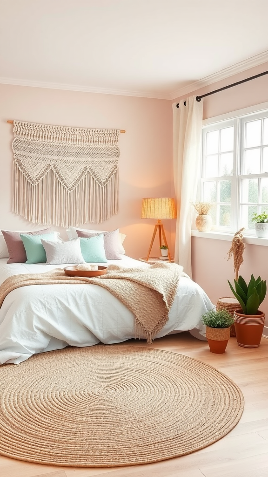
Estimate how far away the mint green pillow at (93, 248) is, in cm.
463.3
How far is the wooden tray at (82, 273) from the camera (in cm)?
383.8
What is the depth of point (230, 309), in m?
4.004
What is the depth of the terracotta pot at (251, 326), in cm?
366.2
